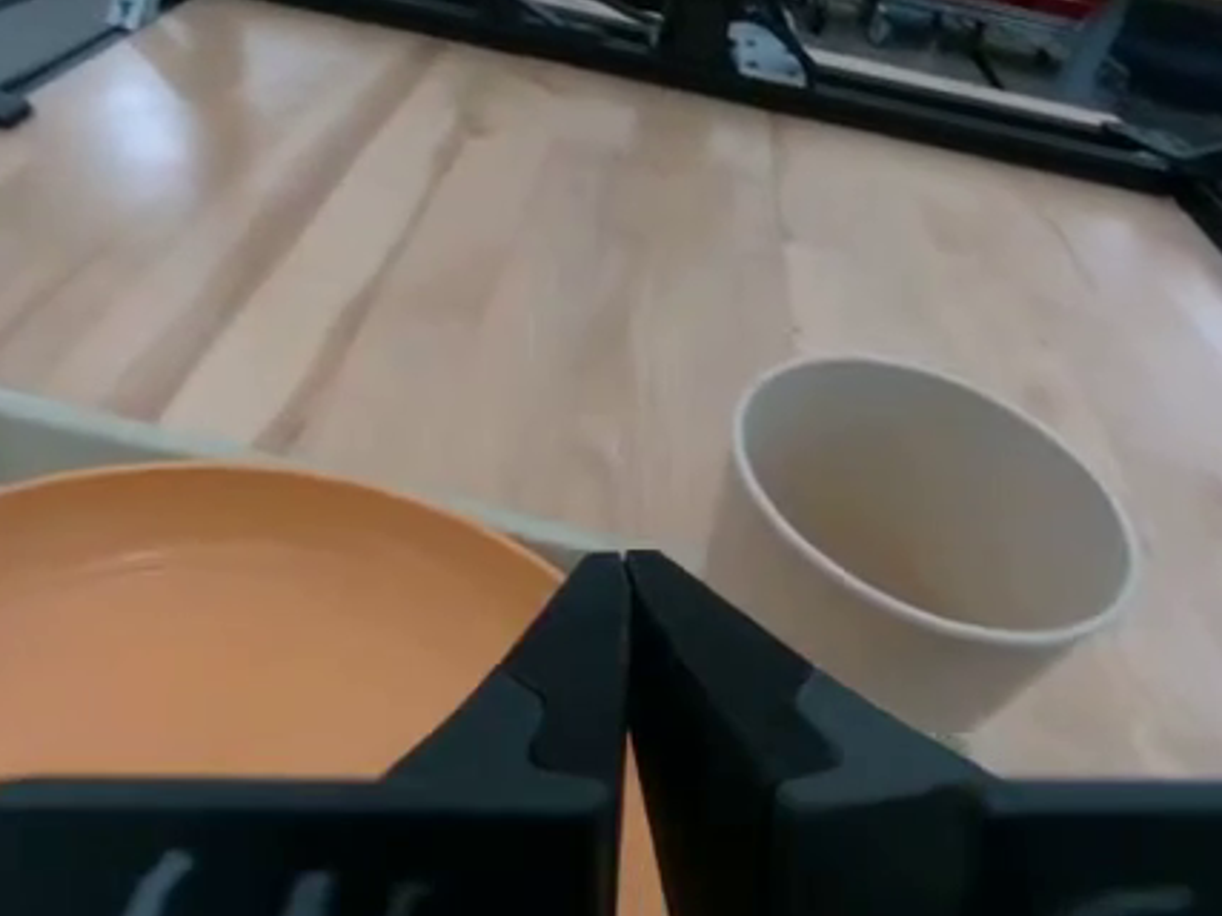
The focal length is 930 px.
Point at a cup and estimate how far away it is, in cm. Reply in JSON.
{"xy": [920, 542], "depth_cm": 21.7}
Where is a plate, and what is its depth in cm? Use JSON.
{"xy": [176, 619], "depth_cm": 24.7}
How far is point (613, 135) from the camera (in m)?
0.57
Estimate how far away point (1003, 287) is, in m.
0.49
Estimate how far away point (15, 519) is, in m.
0.24
